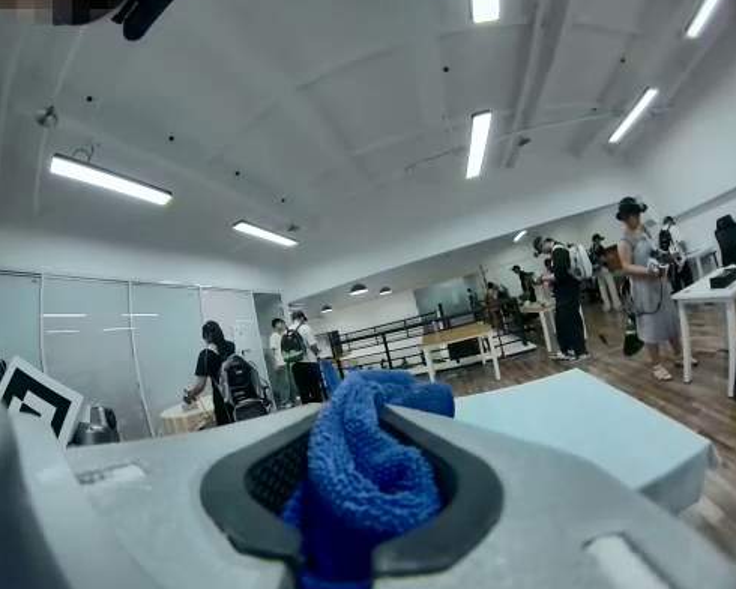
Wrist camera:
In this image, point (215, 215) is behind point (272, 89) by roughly 5.1 feet.
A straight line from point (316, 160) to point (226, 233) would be 7.1 feet long.
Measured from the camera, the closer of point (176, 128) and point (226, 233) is point (176, 128).
